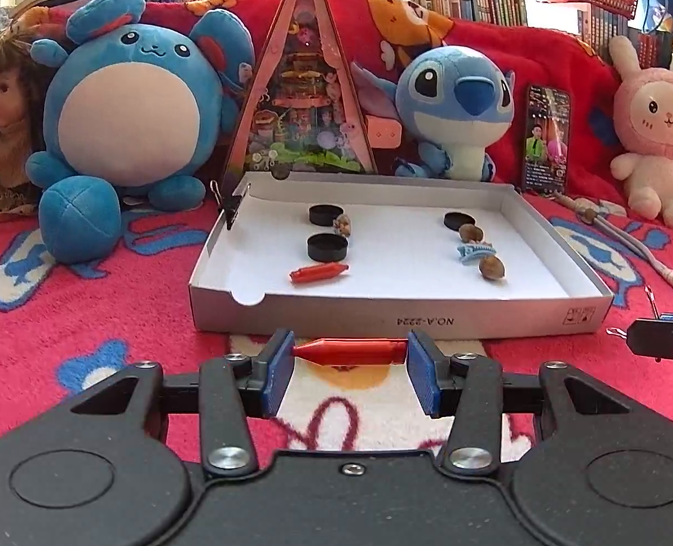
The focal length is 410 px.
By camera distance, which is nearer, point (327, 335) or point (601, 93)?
point (327, 335)

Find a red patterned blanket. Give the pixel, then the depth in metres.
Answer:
(80, 322), 0.249 metres

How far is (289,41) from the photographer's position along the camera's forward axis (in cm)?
37.2

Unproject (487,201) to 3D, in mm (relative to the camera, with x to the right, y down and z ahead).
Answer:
(175, -81, 450)

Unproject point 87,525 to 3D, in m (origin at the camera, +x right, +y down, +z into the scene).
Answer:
(-0.035, 0.036, 0.041)

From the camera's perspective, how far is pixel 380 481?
5.7 cm

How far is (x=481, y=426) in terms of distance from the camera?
71 millimetres

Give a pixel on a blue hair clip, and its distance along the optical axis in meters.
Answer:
[474,252], 0.353 meters

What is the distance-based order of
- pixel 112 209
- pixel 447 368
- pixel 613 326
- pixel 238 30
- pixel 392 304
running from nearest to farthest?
pixel 447 368 → pixel 392 304 → pixel 613 326 → pixel 112 209 → pixel 238 30

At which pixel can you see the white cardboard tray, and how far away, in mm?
(400,319), 253 mm

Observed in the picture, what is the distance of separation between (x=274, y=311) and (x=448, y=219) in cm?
24.0

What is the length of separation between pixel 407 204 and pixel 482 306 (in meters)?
0.221

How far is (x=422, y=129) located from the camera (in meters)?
0.438

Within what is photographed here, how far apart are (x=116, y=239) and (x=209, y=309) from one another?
0.495 feet

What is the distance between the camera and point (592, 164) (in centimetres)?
54.3

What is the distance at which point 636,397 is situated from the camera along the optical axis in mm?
219

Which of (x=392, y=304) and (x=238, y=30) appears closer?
(x=392, y=304)

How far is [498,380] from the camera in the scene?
0.298 ft

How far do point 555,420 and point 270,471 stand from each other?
0.055 m

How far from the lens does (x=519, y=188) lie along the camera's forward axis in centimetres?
53.8
